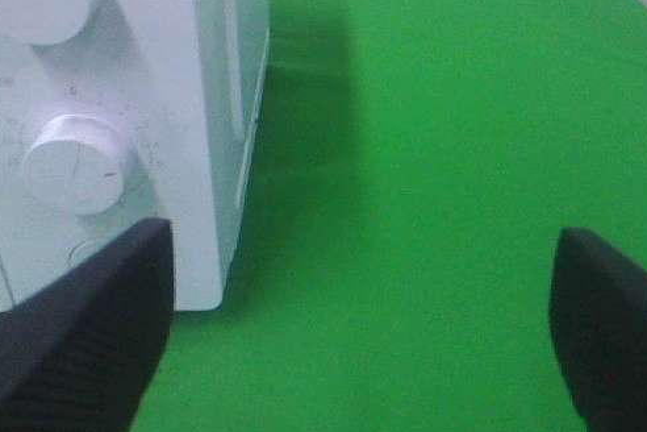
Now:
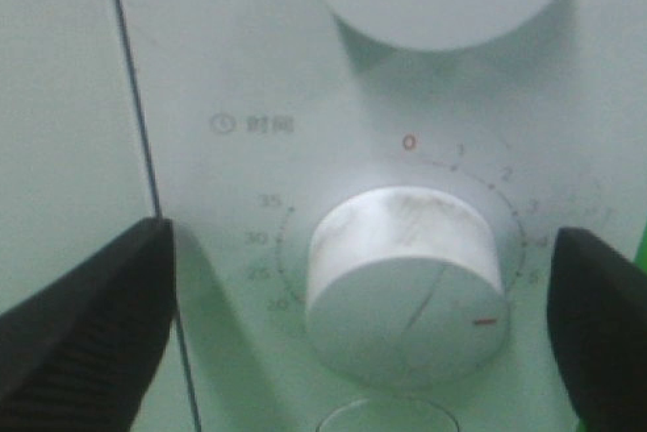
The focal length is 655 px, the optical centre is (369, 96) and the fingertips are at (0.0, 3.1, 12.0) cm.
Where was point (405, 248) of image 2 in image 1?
[63, 137]
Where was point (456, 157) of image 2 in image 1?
[99, 98]
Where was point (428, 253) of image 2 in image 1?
[70, 139]
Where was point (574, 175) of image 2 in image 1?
[160, 108]
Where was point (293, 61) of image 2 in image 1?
[8, 50]
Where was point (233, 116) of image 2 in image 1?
out of view
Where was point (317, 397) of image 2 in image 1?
[50, 218]
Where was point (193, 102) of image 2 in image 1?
out of view
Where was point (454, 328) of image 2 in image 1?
[95, 178]
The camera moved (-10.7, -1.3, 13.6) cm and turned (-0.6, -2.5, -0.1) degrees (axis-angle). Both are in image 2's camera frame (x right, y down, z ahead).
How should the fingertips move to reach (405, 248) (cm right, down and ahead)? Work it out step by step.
Match in image 1: (63, 137)
Lens distortion: small
With the camera's turn undone = (63, 137) rotated by (0.6, 2.5, 0.1) degrees = (97, 129)
Parallax in x = 97 − 405 = -308 px
Pixels from centre = 97 − 369 = -272 px
Depth = (focal length × move right − pixels from centre × move ahead) / parallax = (655 × (-10.7) − (-272) × 13.6) / (-308) = (-7008.5 − (-3699.2)) / (-308) = -3309.3 / (-308) = 10.7 cm
Right of the camera = (x − centre x) × depth / focal length = (405 − 369) × 10.7 / 655 = 0.6 cm
Down from the camera = (y − centre y) × depth / focal length = (248 − 96) × 10.7 / 655 = 2.5 cm
From the fingertips = (right, down, depth) − fingertips = (0.6, 2.5, 10.7) − (0.0, 3.1, 12.0) = (0.6, -0.6, -1.3) cm
Between the fingers? maybe
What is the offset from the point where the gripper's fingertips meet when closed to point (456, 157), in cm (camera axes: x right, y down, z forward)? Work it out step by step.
Match in image 1: (99, 98)
Lens distortion: small
With the camera's turn undone = (99, 98) rotated by (0.6, 2.5, 0.1) degrees = (132, 91)
Parallax in x = 132 − 456 = -324 px
Pixels from centre = 132 − 369 = -237 px
Depth = (focal length × move right − pixels from centre × move ahead) / parallax = (655 × (-10.7) − (-237) × 13.6) / (-324) = (-7008.5 − (-3223.2)) / (-324) = -3785.3 / (-324) = 11.7 cm
Right of the camera = (x − centre x) × depth / focal length = (456 − 369) × 11.7 / 655 = 1.6 cm
Down from the camera = (y − centre y) × depth / focal length = (157 − 96) × 11.7 / 655 = 1.1 cm
From the fingertips = (right, down, depth) − fingertips = (1.6, 1.1, 11.7) − (0.0, 3.1, 12.0) = (1.6, -2.0, -0.3) cm
Between the fingers? no
